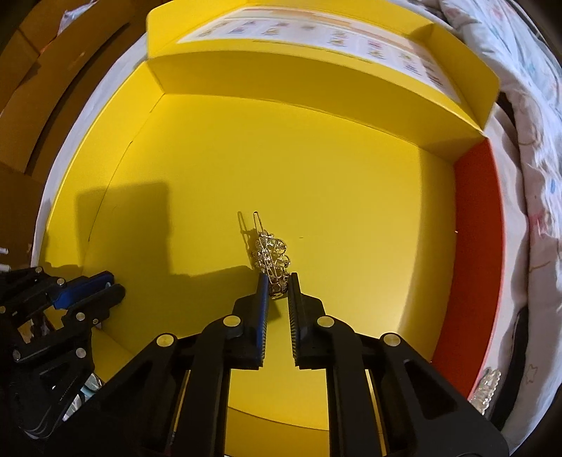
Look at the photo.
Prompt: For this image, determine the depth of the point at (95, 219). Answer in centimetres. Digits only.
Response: 15.3

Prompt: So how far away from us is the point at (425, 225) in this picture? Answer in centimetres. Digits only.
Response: 13.9

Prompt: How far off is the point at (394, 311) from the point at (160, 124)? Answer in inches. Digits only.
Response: 10.1

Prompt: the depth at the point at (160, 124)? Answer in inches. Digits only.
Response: 6.9

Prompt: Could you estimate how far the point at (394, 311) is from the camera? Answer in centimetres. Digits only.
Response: 12.3

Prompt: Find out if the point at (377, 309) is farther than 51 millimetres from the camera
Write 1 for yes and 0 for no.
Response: 1

